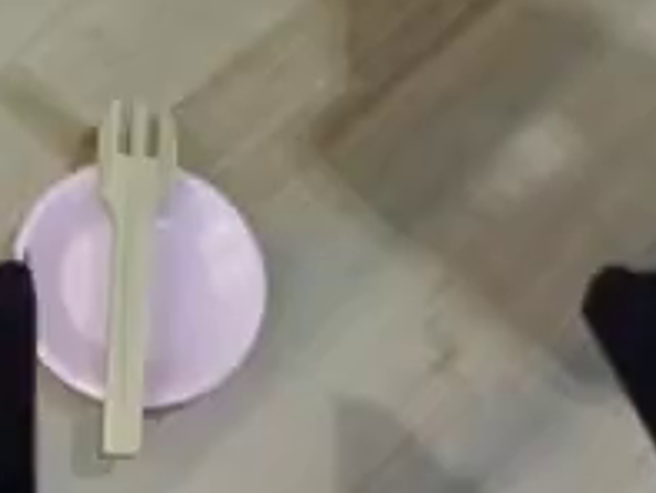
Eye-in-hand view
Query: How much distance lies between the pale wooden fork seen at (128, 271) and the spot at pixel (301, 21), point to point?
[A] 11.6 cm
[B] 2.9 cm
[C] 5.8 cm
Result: [A]
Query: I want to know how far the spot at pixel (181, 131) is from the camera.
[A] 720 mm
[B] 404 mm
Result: [B]
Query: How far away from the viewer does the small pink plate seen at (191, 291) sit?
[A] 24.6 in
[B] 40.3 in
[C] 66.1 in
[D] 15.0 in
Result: [D]
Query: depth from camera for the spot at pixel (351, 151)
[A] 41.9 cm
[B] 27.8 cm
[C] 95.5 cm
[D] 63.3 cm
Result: [A]
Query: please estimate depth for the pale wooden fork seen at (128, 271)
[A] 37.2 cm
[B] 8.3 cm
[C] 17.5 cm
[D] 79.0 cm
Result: [A]
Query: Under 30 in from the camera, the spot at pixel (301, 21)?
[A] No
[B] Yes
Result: [B]
